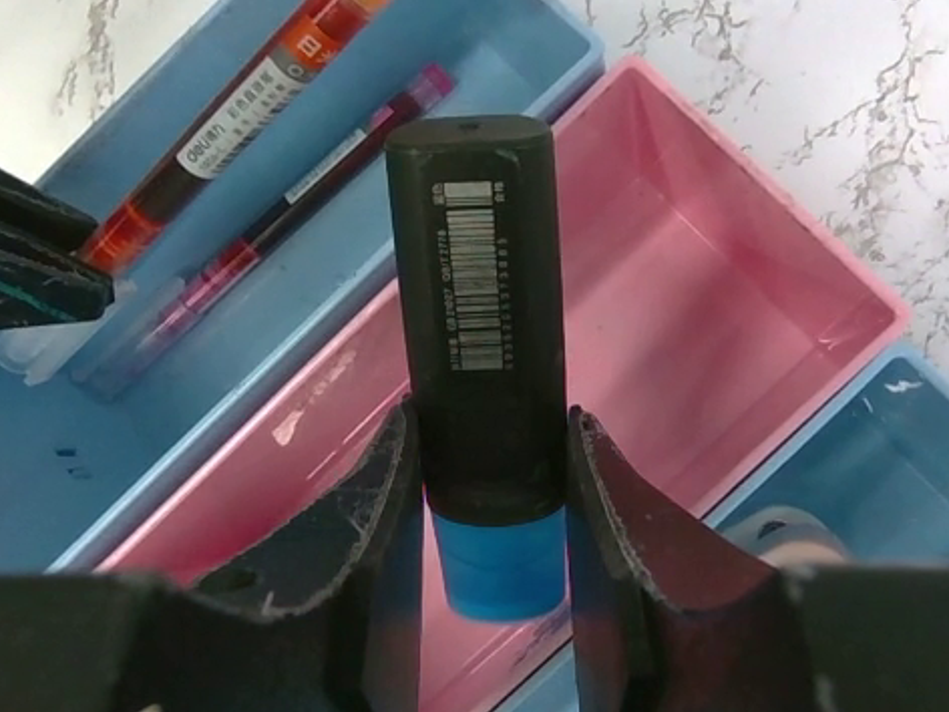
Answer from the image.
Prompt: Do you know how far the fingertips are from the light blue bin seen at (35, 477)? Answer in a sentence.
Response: The light blue bin seen at (35, 477) sits 0.120 m from the gripper's fingertips.

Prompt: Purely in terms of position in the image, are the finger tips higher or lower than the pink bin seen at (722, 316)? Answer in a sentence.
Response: In the image, the finger tips appear lower than the pink bin seen at (722, 316).

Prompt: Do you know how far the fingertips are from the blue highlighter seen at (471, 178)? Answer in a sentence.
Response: The blue highlighter seen at (471, 178) sits 0.055 m from the gripper's fingertips.

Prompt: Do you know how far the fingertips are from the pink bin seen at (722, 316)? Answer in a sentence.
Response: The pink bin seen at (722, 316) sits 0.090 m from the gripper's fingertips.

